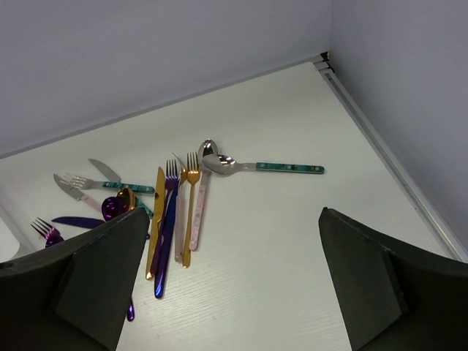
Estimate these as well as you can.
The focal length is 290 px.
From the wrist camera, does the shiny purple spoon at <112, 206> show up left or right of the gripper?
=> Left.
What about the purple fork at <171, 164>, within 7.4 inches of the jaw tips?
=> Nope.
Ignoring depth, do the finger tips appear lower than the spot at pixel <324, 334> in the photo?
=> Nope.
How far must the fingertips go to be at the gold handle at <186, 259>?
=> 12.4 inches.
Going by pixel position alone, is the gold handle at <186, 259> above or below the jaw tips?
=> Below.
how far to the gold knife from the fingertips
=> 14.7 inches.
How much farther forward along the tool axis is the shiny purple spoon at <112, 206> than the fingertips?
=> 7.7 inches.
